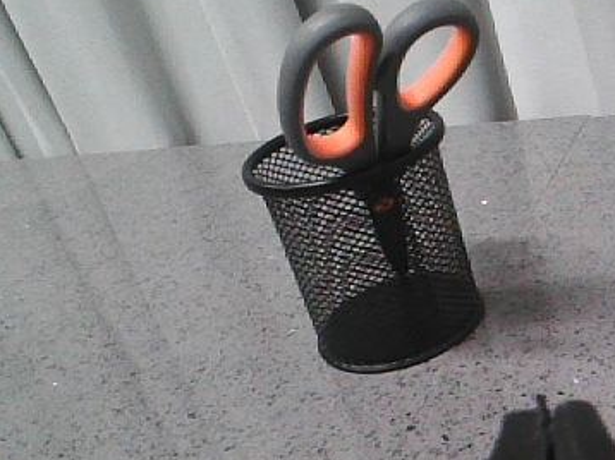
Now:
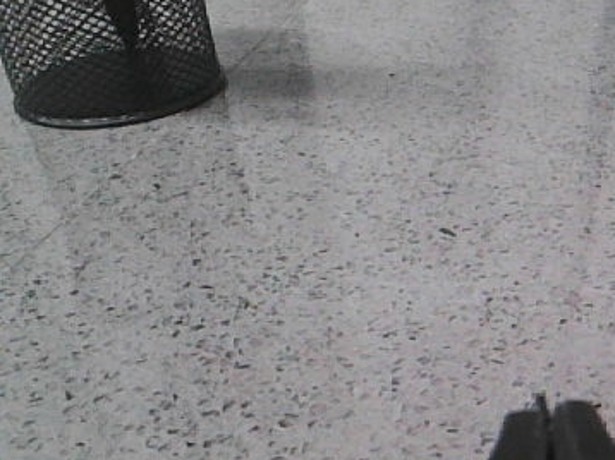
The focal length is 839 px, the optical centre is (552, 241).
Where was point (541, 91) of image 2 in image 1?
out of view
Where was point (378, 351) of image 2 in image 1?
out of view
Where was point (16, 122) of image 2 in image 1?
[322, 367]
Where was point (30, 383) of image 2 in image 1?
out of view
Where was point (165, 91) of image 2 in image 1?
[439, 333]
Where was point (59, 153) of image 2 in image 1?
[361, 403]
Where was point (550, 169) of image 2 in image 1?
out of view
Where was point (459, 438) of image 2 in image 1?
out of view
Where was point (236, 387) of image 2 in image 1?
out of view
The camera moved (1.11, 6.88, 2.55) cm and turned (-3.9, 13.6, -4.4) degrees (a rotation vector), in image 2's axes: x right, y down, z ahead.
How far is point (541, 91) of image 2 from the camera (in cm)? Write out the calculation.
Same point in image 1: out of view, so can't triangulate
Depth by eye ≈ 36.5 cm
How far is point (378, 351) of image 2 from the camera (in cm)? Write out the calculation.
Same point in image 1: out of view, so can't triangulate
Depth by eye ≈ 22.0 cm
